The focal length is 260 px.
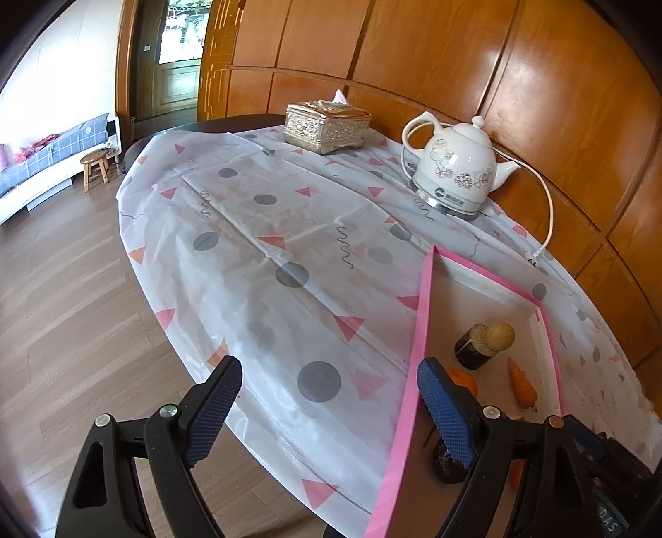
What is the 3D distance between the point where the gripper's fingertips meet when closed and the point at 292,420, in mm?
66

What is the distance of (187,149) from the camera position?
373 millimetres

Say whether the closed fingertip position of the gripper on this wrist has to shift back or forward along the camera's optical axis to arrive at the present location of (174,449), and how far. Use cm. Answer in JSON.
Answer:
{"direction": "back", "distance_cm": 8.1}

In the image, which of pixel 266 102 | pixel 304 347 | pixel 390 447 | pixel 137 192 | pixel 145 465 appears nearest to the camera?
pixel 390 447

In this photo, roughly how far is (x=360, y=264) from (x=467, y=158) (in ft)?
0.943

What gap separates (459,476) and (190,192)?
410mm

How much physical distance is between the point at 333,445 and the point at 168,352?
710 mm

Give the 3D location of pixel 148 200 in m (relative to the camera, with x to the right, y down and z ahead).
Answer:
(-0.249, -0.121, 0.269)

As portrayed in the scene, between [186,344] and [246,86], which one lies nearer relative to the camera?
[186,344]

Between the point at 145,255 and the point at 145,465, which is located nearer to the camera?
the point at 145,255

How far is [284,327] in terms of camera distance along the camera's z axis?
193 mm

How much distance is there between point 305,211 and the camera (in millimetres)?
311

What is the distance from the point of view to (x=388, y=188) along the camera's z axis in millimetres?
394

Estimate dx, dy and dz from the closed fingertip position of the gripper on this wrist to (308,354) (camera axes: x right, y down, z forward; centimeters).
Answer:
(-1.5, 1.3, 5.1)

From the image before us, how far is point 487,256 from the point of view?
0.327m

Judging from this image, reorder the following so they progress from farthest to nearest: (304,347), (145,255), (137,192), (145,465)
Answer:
(145,465), (137,192), (145,255), (304,347)

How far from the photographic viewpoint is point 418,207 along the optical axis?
1.235 feet

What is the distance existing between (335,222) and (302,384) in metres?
0.204

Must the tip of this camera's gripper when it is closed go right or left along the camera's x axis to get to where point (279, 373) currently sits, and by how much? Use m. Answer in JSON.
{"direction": "left", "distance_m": 0.035}

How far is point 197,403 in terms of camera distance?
0.072 m

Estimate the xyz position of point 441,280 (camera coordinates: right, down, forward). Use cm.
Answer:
(12.7, -0.9, 26.8)

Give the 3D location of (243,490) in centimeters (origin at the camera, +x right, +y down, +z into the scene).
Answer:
(-21.3, 49.9, 45.5)

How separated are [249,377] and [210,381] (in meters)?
0.094

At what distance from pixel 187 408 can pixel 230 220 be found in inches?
9.43

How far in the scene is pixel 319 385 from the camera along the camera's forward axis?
16.8 cm

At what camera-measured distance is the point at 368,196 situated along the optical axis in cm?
37.6

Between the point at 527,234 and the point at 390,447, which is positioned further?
the point at 527,234
